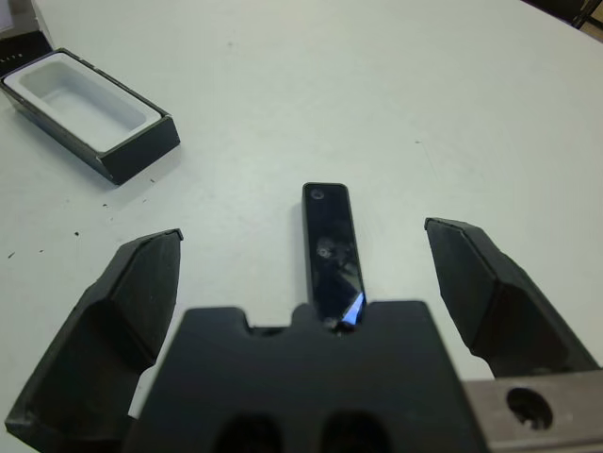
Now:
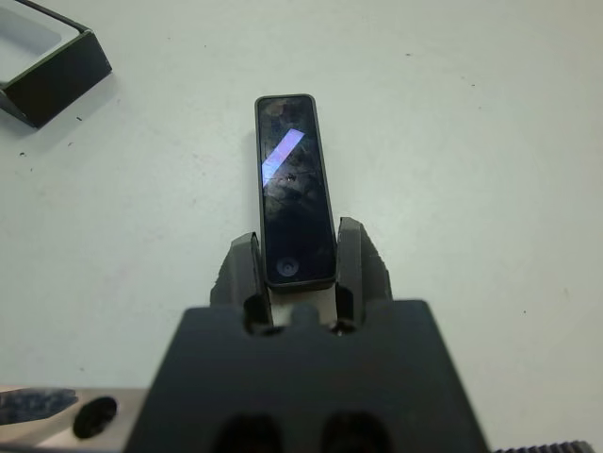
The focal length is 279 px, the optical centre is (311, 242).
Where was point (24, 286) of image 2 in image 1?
hidden
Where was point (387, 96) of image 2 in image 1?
[397, 177]
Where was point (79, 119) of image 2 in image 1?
[152, 181]
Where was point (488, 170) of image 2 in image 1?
hidden
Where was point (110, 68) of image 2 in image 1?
[179, 142]
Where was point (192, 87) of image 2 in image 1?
[242, 161]
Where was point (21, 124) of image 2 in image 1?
[107, 181]
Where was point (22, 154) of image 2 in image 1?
[104, 205]
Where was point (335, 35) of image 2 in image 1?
[358, 123]
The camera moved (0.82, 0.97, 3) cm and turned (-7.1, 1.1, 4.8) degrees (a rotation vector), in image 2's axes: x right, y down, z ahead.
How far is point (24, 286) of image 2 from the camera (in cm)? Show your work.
Match in image 1: hidden, so can't triangulate
Estimated depth ≈ 10.0 cm
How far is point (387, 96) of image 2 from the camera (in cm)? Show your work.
Match in image 1: (397, 177)
Lens distortion: small
Corrected for the turn = (397, 177) rotated by (7.1, -1.1, -4.8) degrees = (387, 133)
Disparity in y = 133 - 96 = 37 px
Pixels from centre = 133 - 242 = -109 px
Depth = (focal length * move down - pixels from centre * move ahead) / disparity = (279 * 0.97 - (-109) * 3) / 37 = (270.63 - (-327)) / 37 = 597.63 / 37 = 16.2 cm
